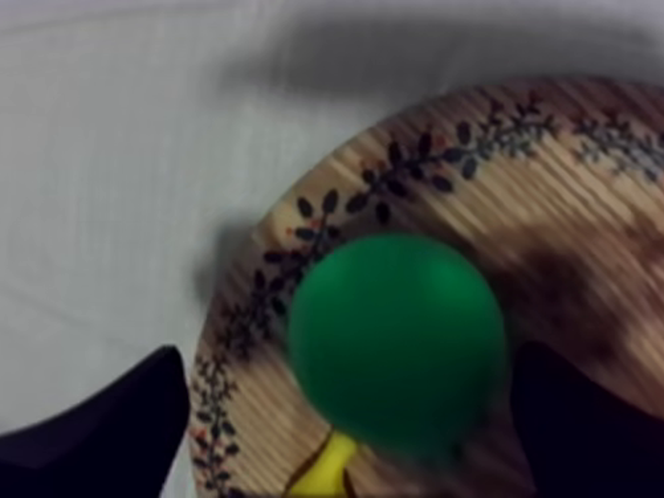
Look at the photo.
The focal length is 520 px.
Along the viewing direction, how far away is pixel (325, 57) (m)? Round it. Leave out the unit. 0.19
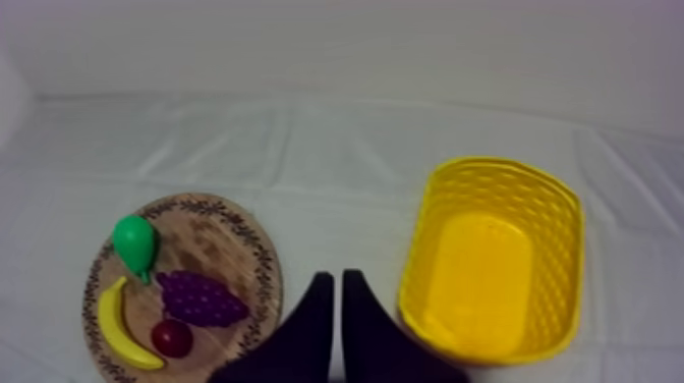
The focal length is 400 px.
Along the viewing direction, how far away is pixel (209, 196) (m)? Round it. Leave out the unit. 0.54
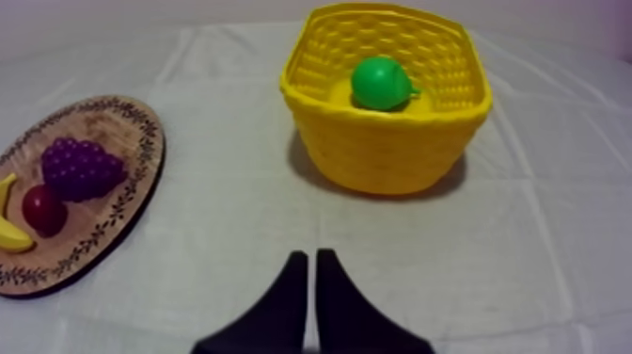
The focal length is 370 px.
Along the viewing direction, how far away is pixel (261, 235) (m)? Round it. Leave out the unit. 0.31
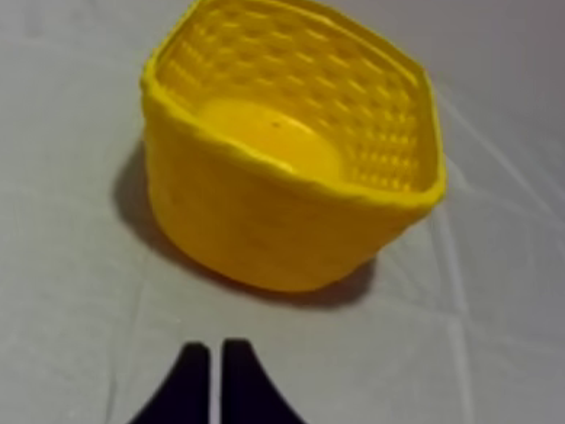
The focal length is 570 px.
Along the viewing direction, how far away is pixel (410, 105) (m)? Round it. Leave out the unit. 0.41
